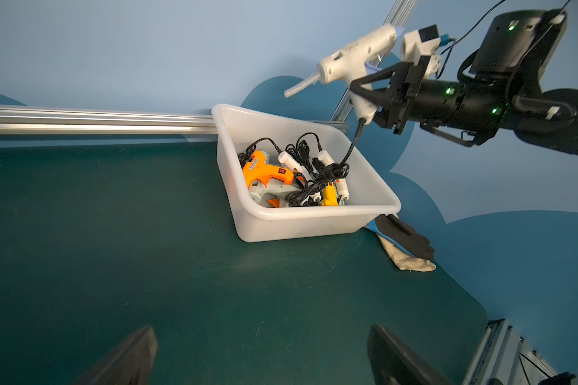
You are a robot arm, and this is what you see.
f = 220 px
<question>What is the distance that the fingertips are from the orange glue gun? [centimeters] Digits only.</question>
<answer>37.7</answer>
